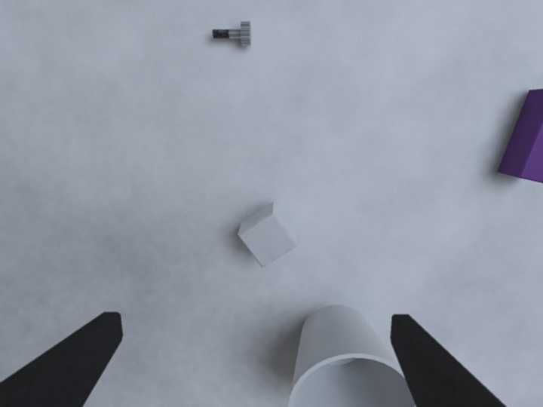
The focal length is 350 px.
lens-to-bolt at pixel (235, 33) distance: 0.23 m
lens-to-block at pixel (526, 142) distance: 0.23 m
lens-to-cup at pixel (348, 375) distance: 0.28 m
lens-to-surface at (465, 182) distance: 0.26 m
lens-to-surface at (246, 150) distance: 0.25 m
